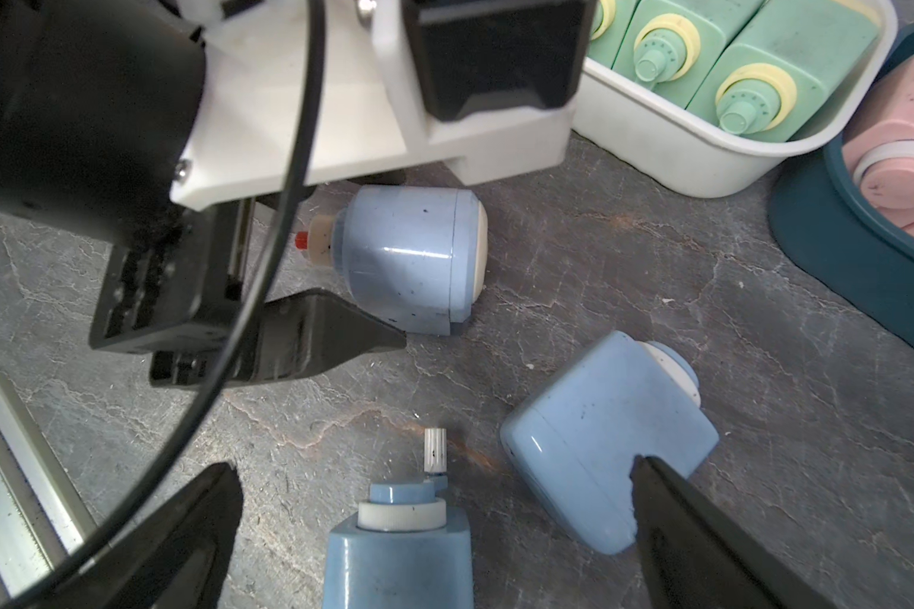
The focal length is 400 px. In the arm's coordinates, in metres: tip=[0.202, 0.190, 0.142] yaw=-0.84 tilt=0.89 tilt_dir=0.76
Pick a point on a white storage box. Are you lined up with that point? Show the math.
White storage box: at (707, 162)
Going straight down, the gripper lands at: (441, 478)
Gap right in the picture: about 0.155 m
Gap up in the picture: about 0.155 m
Picture right, in the arm's axes = (cos(yaw), sin(yaw)) = (cos(-0.84), sin(-0.84)) = (0.667, -0.745)
Picture up, in the arm's axes = (-sin(yaw), cos(yaw)) = (0.745, 0.667)
Move = gap right * picture right + gap up * picture up = 0.155 * (0.667, -0.745) + 0.155 * (0.745, 0.667) = (0.219, -0.012) m
Target = tip + move = (0.202, 0.190) + (0.219, -0.012) = (0.421, 0.178) m
Length of the move = sqrt(0.219^2 + (-0.012)^2) = 0.219 m
Lined up (within 0.02 m)? 0.219 >= 0.02, so no
